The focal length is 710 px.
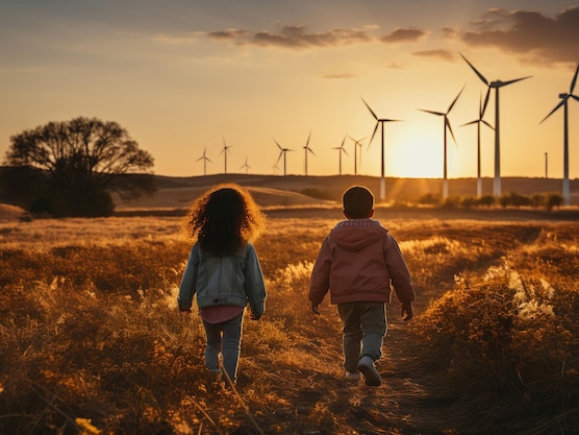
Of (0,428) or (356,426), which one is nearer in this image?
(0,428)

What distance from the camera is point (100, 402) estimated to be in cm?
491

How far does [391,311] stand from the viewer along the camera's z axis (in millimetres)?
13372

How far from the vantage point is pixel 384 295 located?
22.5ft

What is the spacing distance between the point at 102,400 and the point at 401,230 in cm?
3595

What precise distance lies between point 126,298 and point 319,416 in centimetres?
519

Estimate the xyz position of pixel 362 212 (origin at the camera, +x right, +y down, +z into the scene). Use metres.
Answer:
(0.74, -0.05, 7.10)

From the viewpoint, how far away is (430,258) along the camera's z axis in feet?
68.5

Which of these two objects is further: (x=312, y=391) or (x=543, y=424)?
(x=312, y=391)

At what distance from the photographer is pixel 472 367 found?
7.19 metres

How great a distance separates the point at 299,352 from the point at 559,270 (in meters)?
10.4

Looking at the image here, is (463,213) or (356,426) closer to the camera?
(356,426)

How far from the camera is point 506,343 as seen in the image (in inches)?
266

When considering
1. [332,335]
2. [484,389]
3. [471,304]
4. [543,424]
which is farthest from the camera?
[332,335]

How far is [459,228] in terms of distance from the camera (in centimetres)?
4068

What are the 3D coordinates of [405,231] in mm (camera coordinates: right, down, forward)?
(6351, 741, 38712)

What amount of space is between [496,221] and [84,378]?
57.7m

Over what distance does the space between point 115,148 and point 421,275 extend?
5153 centimetres

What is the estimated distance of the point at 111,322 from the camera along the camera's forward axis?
24.4 feet

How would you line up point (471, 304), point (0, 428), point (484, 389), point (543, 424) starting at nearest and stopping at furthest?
point (0, 428) → point (543, 424) → point (484, 389) → point (471, 304)

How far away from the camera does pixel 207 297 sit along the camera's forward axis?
628 centimetres

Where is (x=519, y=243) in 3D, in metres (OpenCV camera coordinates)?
(10.21, 1.16, 31.56)

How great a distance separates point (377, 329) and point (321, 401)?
89 cm
